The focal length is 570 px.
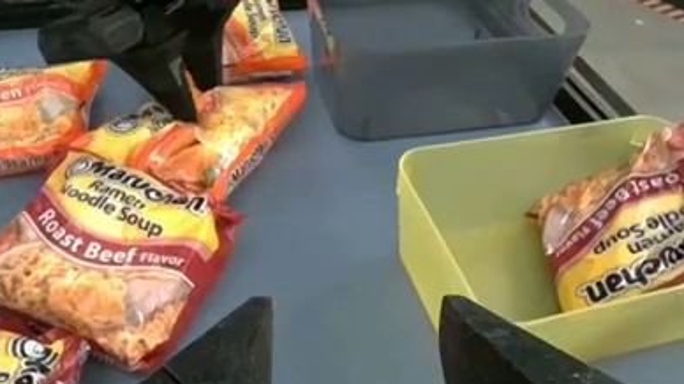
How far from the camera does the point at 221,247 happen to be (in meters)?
0.32

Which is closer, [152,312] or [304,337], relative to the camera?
[152,312]

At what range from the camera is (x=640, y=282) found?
0.29 metres

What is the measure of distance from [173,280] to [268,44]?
10.32 inches

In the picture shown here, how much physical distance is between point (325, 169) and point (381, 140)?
5.6cm

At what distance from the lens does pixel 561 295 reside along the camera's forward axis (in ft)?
1.06

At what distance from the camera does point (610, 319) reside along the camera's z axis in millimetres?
267

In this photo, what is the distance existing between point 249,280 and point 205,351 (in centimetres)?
26.0

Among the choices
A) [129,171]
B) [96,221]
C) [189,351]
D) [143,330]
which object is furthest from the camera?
[129,171]

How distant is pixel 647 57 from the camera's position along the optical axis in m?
2.34

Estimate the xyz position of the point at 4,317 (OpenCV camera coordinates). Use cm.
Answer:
(-16.8, 6.3, 27.6)

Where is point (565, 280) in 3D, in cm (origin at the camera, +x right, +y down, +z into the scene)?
(12.3, 5.0, 32.2)

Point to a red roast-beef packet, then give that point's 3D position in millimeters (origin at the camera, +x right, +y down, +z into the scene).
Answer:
(99, 242), at (-125, 26, 292)

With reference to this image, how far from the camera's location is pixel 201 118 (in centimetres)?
39.2

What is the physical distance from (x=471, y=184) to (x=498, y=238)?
0.144 ft

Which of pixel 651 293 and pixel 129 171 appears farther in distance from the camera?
pixel 129 171

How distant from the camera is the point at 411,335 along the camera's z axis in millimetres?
315

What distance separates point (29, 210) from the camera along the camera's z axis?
1.012 feet
